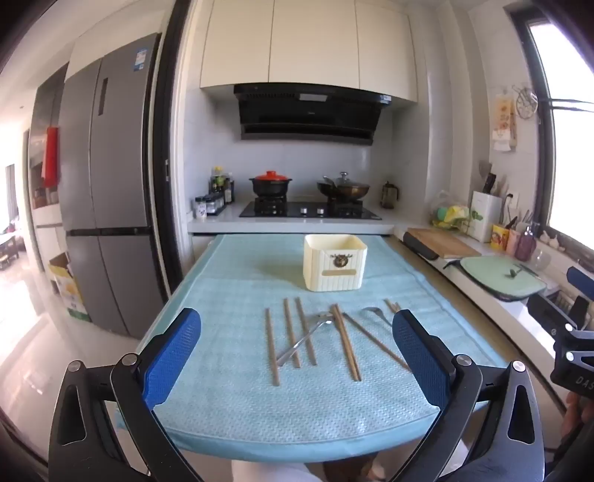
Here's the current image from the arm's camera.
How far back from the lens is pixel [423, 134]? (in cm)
~105.0 cm
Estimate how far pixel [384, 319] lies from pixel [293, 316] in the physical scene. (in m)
~0.221 m
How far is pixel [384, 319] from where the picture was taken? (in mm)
~499 mm
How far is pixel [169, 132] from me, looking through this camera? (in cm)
~79.6 cm
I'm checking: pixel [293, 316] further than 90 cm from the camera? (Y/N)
N
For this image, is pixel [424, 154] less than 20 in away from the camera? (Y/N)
N
